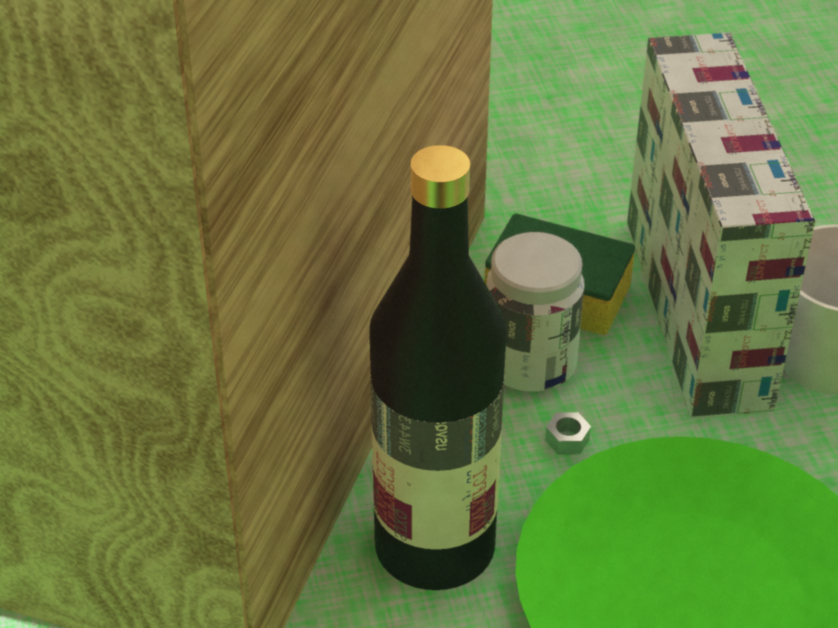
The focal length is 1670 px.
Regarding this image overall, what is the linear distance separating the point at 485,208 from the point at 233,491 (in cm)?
48.5

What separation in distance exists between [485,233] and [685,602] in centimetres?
36.6

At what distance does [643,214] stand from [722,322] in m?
0.171

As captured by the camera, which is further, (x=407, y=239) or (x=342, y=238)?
(x=407, y=239)

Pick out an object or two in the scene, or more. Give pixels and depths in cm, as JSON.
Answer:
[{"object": "nut", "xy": [569, 425], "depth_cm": 111.4}, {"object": "box", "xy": [716, 225], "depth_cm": 102.0}]

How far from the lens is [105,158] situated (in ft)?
2.380

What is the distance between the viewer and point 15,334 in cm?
82.8

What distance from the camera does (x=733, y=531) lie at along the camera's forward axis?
41.36 inches

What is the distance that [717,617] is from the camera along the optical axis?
3.287 ft

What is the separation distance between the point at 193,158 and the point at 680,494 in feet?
1.569

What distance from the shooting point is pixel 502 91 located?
140.2 cm

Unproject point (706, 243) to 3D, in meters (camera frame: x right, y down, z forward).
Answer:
(0.180, -0.044, 1.046)

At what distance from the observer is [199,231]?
73.6 centimetres

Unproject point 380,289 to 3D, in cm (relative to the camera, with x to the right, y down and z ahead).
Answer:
(-2.4, -1.6, 103.6)

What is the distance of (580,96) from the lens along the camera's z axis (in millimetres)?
1397

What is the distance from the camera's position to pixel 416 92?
39.97 inches

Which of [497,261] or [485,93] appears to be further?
[485,93]
